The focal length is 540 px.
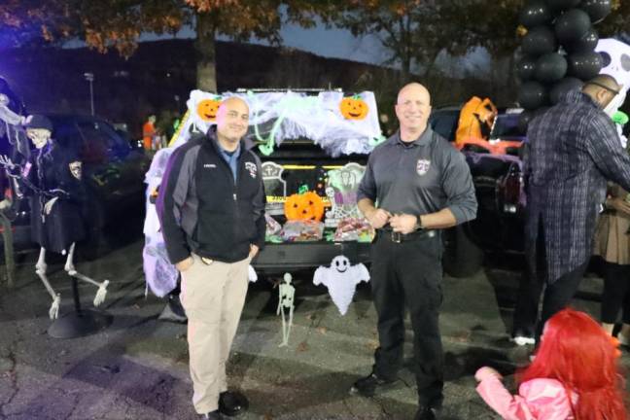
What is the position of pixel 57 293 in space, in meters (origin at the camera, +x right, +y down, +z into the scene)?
(-2.55, 0.82, 5.38)

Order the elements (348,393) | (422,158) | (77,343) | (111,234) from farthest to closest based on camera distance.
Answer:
(111,234) → (77,343) → (348,393) → (422,158)

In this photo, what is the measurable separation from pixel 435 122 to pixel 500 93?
18.4m

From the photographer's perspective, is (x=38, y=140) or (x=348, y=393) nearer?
(x=348, y=393)

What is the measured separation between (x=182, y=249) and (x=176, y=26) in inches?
380

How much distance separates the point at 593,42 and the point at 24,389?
6083 millimetres

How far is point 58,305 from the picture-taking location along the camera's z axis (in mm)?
4781

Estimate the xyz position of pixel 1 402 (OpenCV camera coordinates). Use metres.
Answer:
(-1.93, 1.18, 3.35)

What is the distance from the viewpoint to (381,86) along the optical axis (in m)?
20.2

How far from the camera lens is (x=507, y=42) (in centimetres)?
1827

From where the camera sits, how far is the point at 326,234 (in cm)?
456

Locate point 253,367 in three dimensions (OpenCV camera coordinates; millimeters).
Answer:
(-434, 1111, 3820)

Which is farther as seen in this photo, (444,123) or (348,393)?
(444,123)

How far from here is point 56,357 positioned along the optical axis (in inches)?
157

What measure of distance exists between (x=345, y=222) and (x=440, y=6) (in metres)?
16.6

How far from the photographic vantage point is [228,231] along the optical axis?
298 cm

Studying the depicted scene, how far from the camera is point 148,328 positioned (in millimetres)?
4523

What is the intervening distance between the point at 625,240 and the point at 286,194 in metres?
2.66

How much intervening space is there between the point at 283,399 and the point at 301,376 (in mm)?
318

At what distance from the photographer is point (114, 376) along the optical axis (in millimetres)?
3691

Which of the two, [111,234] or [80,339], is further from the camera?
[111,234]

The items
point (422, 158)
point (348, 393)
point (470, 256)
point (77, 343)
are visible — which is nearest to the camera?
point (422, 158)

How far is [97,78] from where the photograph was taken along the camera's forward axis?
3388cm
